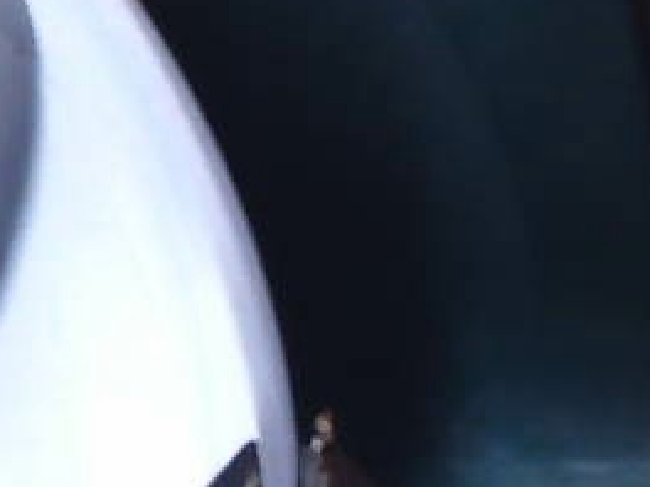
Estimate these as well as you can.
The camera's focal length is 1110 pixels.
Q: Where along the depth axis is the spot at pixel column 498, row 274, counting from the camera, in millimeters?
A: Its depth is about 154 millimeters.
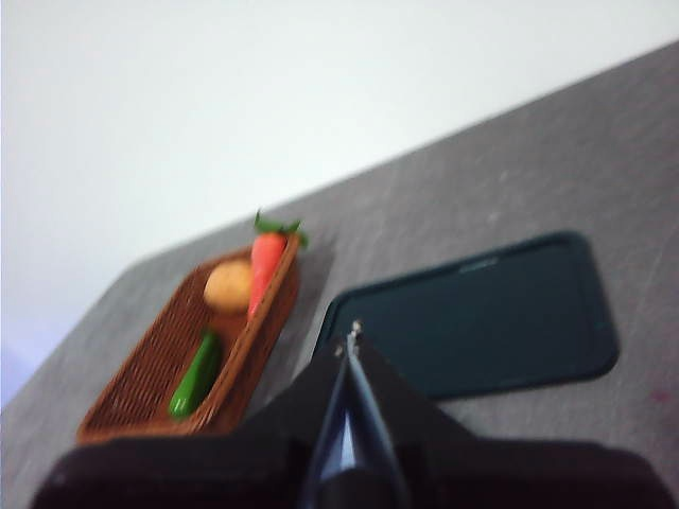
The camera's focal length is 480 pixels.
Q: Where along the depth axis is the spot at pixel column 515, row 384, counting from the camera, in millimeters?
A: Its depth is about 346 millimeters.
